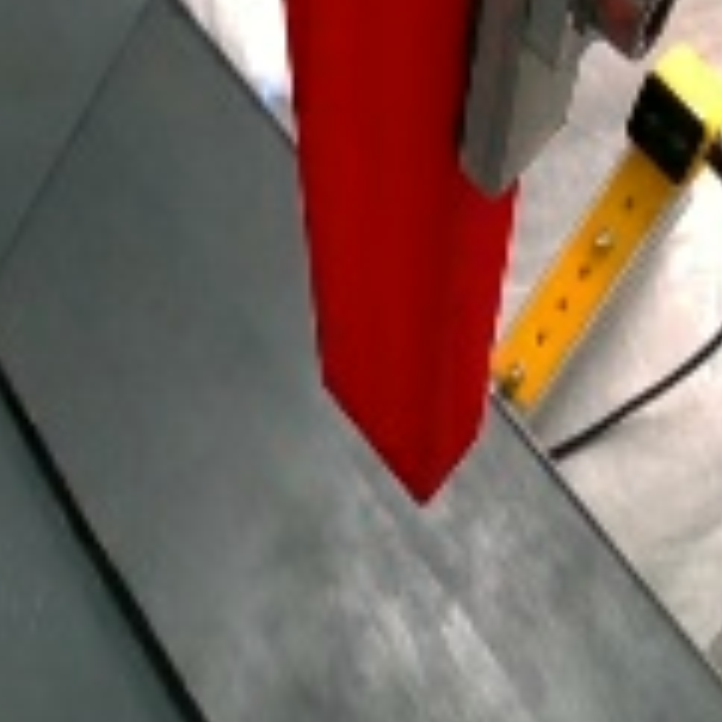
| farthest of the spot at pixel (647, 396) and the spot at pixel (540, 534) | spot at pixel (647, 396) |
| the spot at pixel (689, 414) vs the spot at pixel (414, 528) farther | spot at pixel (689, 414) |
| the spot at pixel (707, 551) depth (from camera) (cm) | 57.0 |
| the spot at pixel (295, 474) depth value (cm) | 48.2 |
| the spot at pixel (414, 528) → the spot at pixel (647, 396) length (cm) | 18.0 |
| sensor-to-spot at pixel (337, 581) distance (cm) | 46.3 |
